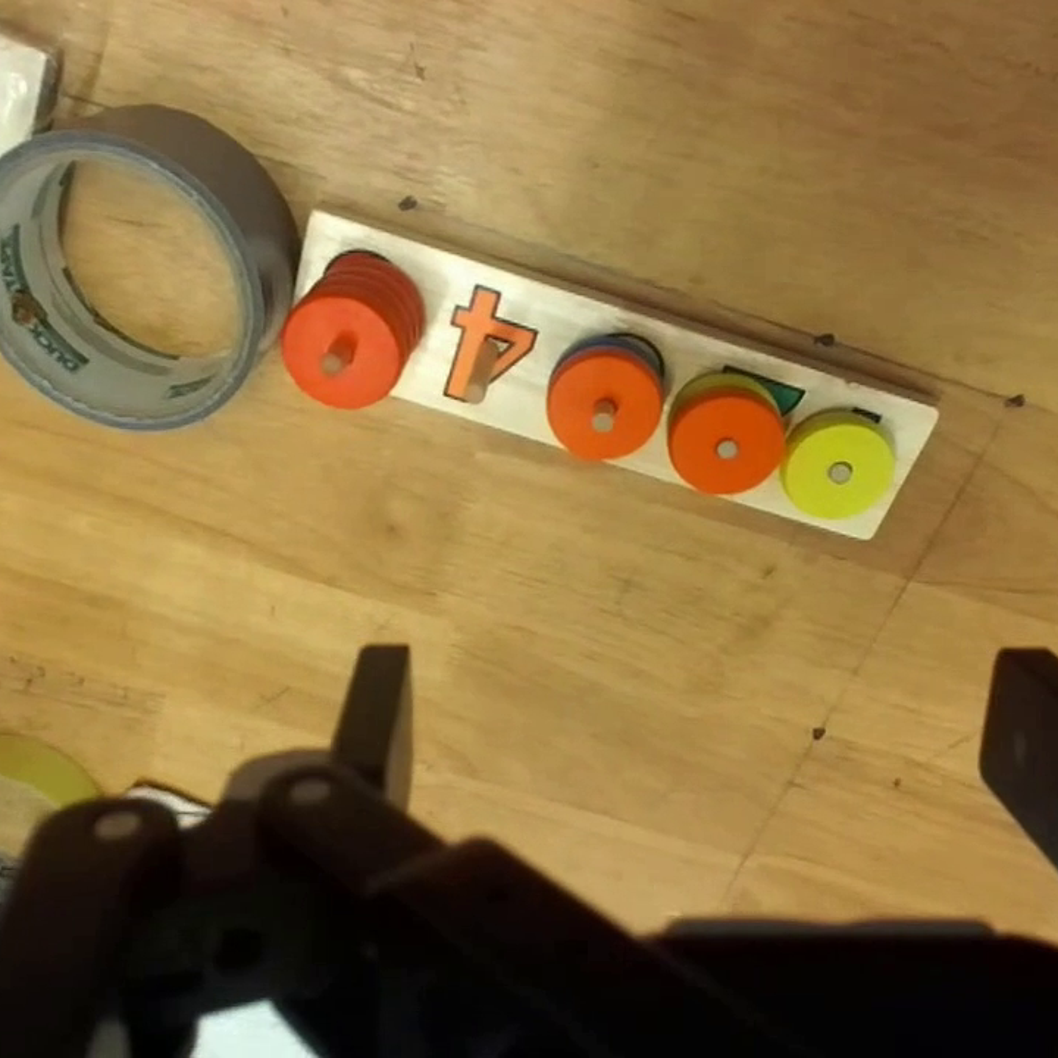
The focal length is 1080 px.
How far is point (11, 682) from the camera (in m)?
0.462
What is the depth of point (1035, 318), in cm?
34.6
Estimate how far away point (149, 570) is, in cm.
42.6
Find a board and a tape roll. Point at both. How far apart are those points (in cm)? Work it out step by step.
Board: at (550, 313), depth ≈ 34.7 cm
Tape roll: at (132, 387), depth ≈ 35.2 cm
Gap in the image plane ≈ 13.8 cm
Depth gap = 35.2 - 34.7 = 0.5 cm
Distance = √(gap in the image plane² + depth gap²) = √(13.8² + 0.5²) = 13.8 cm
